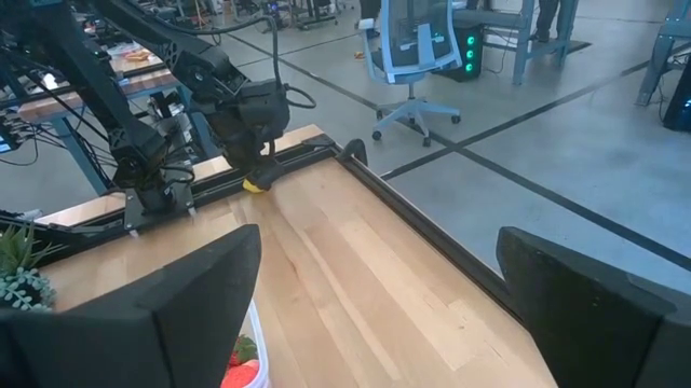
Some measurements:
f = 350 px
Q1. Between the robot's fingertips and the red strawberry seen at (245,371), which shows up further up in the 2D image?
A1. the robot's fingertips

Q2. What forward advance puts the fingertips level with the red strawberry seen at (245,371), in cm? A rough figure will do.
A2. approx. 19 cm

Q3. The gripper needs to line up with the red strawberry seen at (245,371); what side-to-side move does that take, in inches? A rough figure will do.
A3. left: 5 in

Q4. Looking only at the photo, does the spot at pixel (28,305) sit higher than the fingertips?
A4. no

